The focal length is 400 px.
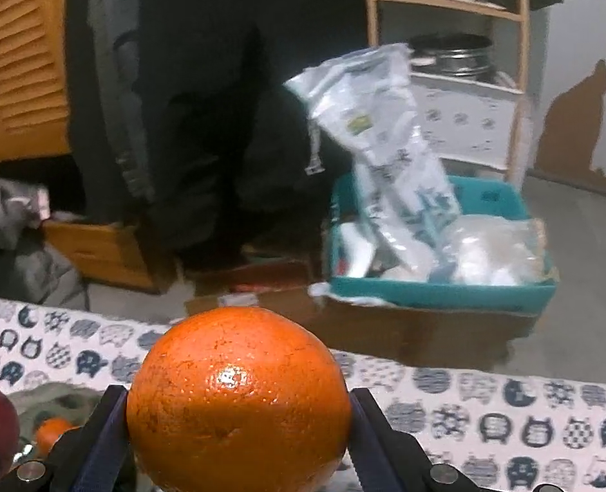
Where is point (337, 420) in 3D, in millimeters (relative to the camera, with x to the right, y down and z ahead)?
(10, 44, 96)

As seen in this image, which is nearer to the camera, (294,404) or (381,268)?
(294,404)

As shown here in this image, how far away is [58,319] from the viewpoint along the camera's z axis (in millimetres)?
437

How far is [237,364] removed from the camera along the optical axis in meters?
0.09

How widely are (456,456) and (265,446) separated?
1.051ft

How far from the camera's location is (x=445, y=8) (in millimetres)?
803

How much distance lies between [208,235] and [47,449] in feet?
1.44

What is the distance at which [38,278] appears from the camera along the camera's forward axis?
0.84 metres

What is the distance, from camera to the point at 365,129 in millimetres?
520

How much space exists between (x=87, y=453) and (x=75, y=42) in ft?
2.24

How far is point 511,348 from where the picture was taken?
2.760 feet

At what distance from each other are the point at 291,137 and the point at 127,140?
0.876 ft

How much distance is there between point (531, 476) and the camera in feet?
0.97

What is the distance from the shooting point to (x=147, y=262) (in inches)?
35.70

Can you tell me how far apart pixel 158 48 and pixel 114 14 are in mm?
99

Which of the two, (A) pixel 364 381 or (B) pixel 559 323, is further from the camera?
(B) pixel 559 323

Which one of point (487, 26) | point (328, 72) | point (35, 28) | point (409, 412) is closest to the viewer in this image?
point (409, 412)

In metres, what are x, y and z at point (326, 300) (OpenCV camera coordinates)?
(0.034, 0.076, 0.565)

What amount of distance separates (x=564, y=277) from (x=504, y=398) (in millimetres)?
911

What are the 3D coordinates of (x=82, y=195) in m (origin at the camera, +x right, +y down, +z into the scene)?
(-0.587, -0.151, 0.955)

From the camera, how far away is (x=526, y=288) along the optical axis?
1.654ft

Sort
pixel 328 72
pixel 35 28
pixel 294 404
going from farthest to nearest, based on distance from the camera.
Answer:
pixel 35 28, pixel 328 72, pixel 294 404

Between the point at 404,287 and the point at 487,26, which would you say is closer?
the point at 404,287
